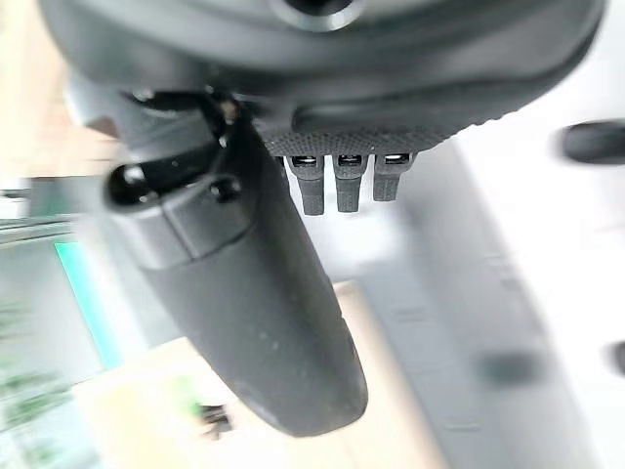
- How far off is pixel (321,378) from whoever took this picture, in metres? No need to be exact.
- The camera is 0.07 metres from pixel (321,378).
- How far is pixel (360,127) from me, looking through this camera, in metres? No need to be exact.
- About 0.06 metres.
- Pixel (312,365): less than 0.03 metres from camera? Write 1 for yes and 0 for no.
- 0
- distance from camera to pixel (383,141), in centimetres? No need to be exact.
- Maybe 8 centimetres.
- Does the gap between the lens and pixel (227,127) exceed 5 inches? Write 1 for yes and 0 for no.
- 0
